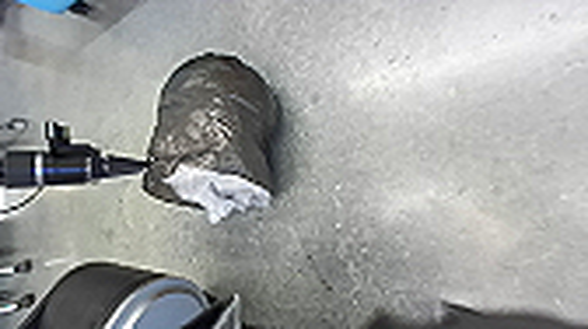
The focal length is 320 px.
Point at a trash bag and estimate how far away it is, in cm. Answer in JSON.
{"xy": [211, 113], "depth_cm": 57.4}
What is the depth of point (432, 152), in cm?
54.8
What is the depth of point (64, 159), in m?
0.540
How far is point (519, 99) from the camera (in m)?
0.484
